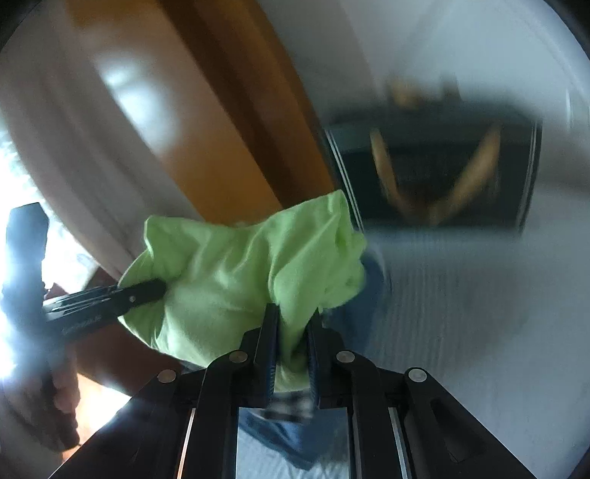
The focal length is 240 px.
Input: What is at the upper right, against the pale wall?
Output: It is a dark bag with tan handles.
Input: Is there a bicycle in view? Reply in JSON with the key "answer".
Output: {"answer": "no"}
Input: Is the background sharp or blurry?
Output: The background is blurry.
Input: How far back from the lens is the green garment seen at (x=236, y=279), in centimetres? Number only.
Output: 14.4
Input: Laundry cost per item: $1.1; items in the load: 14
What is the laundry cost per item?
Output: The laundry cost is $1.1 per item.
